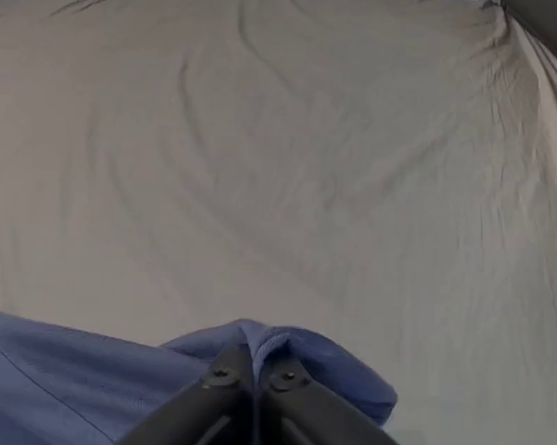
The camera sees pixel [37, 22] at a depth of 94.4cm.
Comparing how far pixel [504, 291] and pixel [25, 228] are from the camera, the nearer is pixel [504, 291].
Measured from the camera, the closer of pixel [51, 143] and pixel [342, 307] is pixel [342, 307].
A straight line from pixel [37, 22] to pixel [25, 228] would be 93.1cm long.
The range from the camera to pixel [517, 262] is 33.8cm.
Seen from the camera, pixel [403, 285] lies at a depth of 32.8cm.
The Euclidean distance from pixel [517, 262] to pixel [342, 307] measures 17.7cm.
